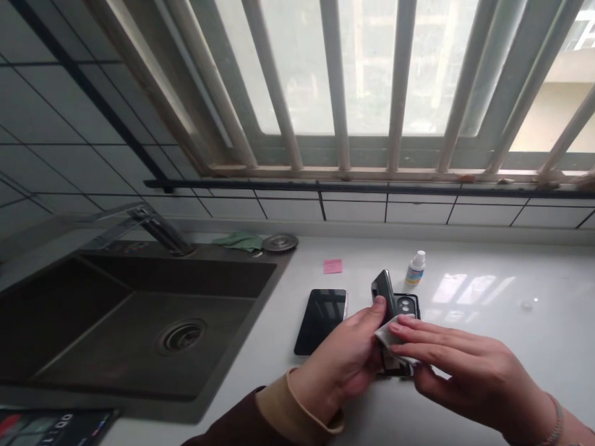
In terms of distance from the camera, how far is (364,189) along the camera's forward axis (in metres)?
0.494

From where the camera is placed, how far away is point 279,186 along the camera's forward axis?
55.7 centimetres

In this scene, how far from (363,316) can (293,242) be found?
0.366 metres

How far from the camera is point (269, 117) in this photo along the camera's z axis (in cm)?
560.0

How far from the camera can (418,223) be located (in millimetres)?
508

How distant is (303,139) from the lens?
1.604 ft

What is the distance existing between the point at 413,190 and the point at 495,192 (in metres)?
0.172

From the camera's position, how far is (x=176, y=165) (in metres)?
0.594

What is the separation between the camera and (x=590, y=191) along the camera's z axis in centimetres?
32.5

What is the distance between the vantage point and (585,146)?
856mm

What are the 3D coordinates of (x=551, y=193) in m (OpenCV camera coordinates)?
(0.508, -0.086, 0.353)

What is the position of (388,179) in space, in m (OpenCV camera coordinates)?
(0.190, -0.123, 0.463)

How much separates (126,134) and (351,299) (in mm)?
597

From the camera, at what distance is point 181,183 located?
0.630 meters

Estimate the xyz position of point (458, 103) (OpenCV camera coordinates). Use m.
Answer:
(0.256, -0.259, 0.336)

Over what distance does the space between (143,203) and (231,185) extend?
6.47 inches
